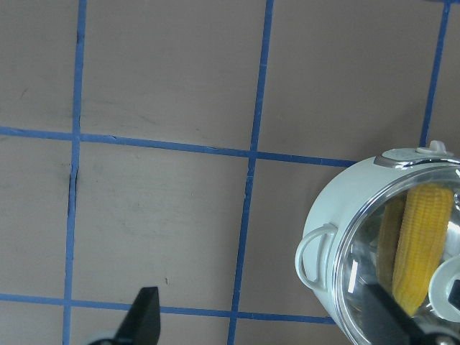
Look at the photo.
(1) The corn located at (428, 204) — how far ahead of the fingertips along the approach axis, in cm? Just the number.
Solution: 22.9
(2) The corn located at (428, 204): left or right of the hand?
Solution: right
